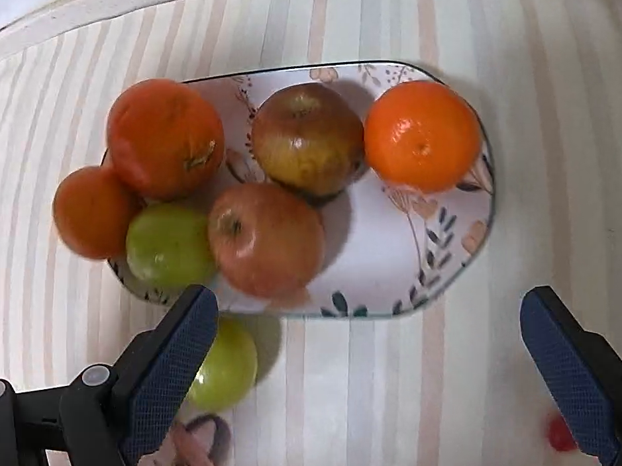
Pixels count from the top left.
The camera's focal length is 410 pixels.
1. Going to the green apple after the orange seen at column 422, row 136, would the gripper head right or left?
Left.
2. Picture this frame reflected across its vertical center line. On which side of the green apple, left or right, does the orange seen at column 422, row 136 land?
Left.
